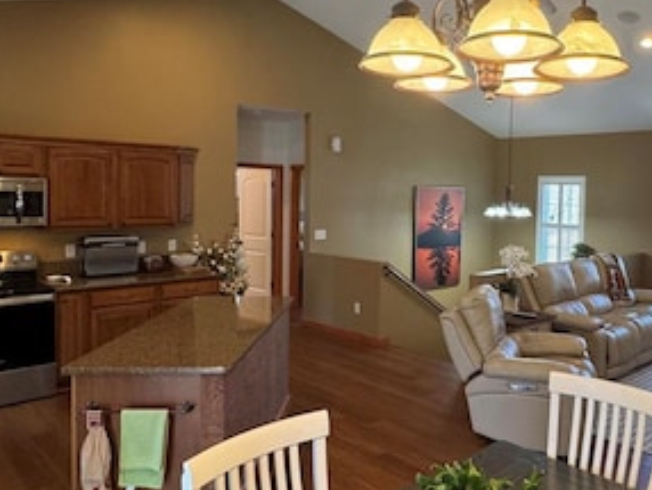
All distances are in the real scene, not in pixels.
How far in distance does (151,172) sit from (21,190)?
1042 millimetres

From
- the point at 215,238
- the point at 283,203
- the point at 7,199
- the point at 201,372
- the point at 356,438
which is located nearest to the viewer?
the point at 201,372

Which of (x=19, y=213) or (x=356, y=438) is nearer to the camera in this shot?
(x=356, y=438)

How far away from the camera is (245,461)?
1.74 metres

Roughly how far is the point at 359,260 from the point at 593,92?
3.53 metres

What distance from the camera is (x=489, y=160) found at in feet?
31.5

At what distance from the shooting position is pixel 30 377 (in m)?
5.14

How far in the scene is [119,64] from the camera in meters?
6.03

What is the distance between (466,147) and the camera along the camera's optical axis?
30.0ft

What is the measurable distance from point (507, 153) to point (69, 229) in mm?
6402

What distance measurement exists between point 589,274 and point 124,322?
4582 millimetres

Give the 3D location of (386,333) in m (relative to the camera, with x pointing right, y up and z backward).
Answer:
(0.70, -0.94, -6.75)

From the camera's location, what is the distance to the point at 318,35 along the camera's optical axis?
286 inches

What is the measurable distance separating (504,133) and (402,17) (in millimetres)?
7741

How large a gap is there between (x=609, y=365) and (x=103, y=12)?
18.0ft

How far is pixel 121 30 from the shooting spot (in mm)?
6007

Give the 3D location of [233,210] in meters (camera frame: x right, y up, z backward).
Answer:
(-0.91, 0.38, -6.97)

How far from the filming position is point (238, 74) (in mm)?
6735

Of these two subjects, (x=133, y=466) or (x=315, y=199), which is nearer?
(x=133, y=466)

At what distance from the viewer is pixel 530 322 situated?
222 inches

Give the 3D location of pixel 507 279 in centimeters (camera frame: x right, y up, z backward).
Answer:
(184, -34, -607)

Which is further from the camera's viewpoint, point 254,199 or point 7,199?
point 254,199

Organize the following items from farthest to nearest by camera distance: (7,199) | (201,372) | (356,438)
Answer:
(7,199) → (356,438) → (201,372)
